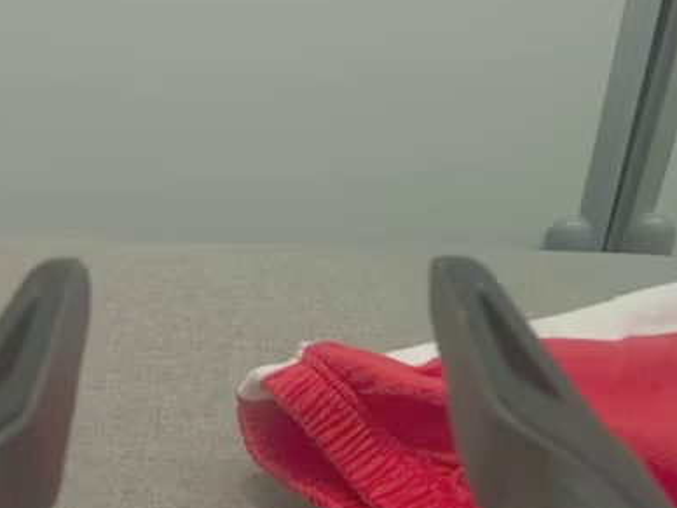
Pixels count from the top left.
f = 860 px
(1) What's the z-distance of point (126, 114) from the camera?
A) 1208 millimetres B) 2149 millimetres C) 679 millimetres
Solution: C
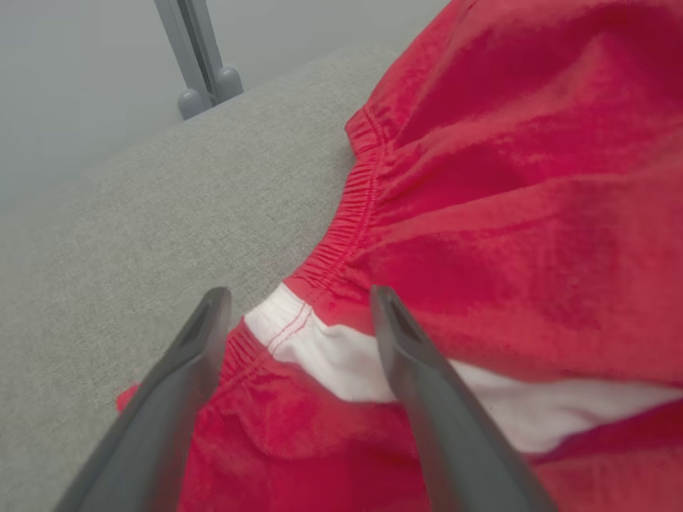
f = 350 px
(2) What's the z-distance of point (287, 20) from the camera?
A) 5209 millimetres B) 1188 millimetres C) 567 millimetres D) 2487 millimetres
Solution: C
